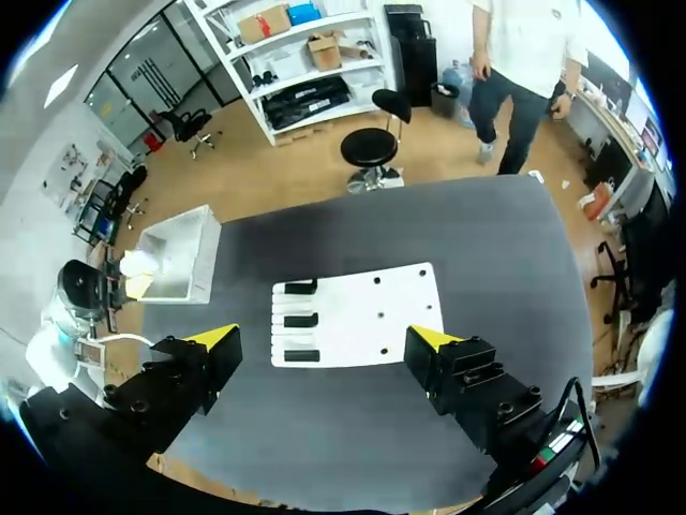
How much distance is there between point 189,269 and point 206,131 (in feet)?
10.415

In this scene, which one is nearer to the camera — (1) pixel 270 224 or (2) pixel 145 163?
(1) pixel 270 224

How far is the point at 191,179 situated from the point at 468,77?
295.2cm

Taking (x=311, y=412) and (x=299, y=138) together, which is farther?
(x=299, y=138)

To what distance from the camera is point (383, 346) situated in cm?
33.4

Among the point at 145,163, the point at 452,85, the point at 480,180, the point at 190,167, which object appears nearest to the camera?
the point at 480,180

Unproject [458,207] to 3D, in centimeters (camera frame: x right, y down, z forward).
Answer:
(26.1, -8.7, 40.6)

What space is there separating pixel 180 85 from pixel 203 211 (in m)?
3.856

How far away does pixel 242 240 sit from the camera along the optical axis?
0.517 meters

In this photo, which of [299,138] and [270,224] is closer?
[270,224]

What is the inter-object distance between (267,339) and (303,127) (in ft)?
6.505

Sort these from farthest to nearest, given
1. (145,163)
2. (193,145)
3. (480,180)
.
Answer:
(145,163), (193,145), (480,180)

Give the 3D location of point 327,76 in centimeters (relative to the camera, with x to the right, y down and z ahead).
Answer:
(-2.6, -156.8, 161.7)

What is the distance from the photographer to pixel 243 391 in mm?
359

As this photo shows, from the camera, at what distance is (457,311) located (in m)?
0.328

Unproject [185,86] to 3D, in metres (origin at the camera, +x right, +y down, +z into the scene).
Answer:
(-2.383, -2.703, 2.427)

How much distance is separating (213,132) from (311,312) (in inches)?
126.53

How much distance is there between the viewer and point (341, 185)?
1525 millimetres

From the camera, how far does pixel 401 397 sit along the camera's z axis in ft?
0.963

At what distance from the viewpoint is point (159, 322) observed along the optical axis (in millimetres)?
485

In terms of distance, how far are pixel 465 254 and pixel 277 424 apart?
46.6 cm

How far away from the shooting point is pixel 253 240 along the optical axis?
0.507 m

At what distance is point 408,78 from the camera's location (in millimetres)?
1447
